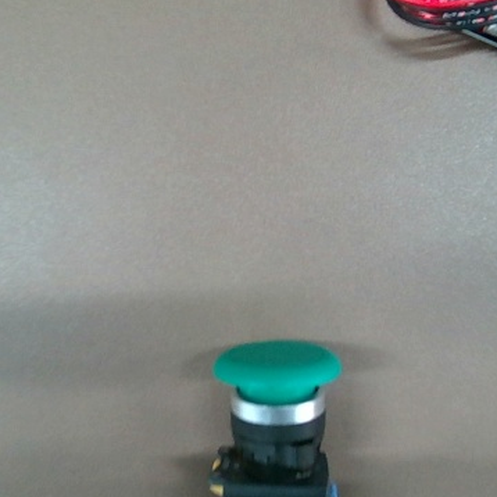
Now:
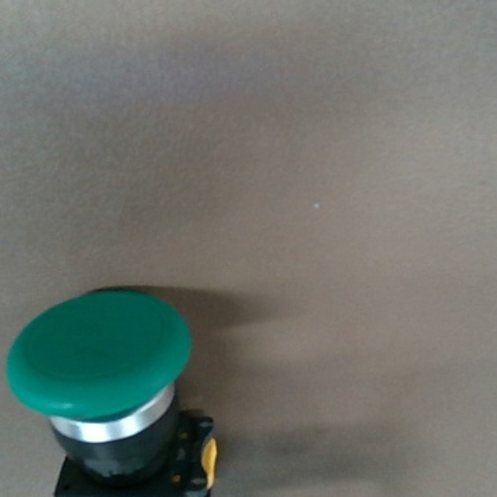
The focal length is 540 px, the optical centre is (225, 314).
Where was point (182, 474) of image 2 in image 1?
moved
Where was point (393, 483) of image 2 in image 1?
out of view
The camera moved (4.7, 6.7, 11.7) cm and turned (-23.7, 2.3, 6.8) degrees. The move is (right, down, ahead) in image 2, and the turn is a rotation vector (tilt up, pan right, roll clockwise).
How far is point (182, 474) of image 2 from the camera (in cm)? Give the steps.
Match in image 1: it moved, so can't triangulate
Depth ~ 13.1 cm
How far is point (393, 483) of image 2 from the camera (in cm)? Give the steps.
Match in image 1: out of view, so can't triangulate
Depth ~ 15.4 cm
